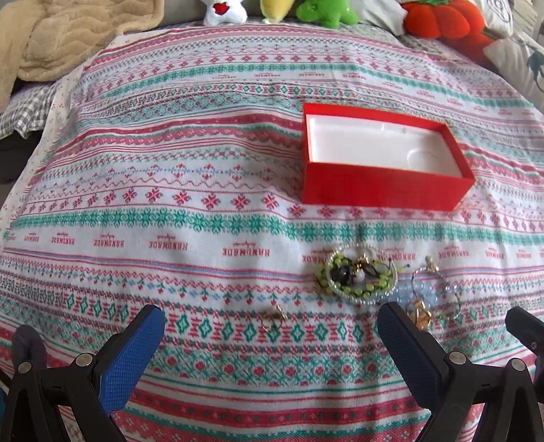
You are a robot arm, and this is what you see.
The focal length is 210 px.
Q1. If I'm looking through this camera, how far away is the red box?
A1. 21.7 centimeters

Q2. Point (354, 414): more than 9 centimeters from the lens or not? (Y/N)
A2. Y

